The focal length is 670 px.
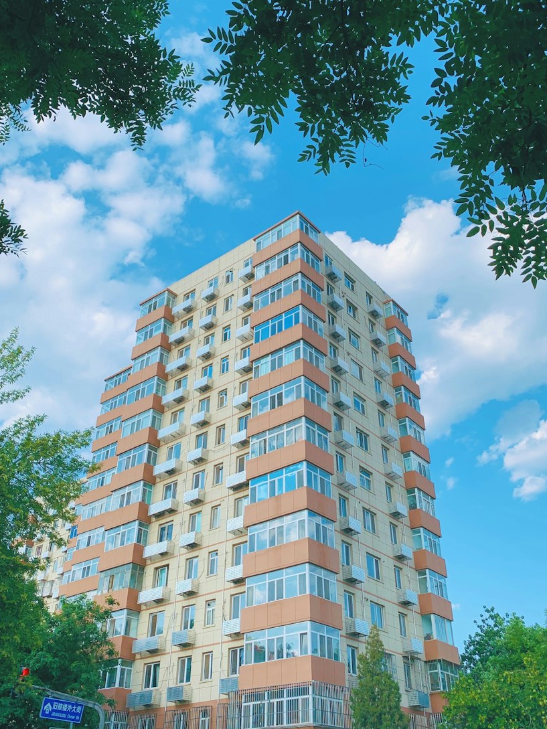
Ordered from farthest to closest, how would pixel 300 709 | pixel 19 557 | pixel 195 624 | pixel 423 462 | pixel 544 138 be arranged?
pixel 423 462
pixel 195 624
pixel 300 709
pixel 19 557
pixel 544 138

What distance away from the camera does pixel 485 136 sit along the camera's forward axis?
4280mm

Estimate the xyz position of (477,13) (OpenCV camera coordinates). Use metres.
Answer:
(1.22, -2.10, 3.97)

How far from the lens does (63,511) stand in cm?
2031

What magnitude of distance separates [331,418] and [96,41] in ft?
90.7

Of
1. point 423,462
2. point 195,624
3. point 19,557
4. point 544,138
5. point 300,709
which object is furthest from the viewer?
point 423,462

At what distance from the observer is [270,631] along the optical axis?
26.5 m

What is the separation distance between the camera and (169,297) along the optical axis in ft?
146

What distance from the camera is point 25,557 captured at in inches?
724

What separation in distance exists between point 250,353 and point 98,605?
14126 millimetres

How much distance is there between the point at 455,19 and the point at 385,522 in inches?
1272

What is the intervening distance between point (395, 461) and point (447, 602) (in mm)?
7721

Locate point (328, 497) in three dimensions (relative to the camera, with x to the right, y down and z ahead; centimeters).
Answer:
(239, 578, 2932)

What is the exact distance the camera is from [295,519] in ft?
91.8

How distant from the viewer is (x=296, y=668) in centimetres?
2491

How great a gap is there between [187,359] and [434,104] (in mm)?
36346

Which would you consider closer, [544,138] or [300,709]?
[544,138]

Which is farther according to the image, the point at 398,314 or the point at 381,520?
the point at 398,314

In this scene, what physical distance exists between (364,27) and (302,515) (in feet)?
81.3

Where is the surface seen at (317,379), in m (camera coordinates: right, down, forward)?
(2.06, 0.69, 31.84)

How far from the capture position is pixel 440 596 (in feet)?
115

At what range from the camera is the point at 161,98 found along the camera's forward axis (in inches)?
225
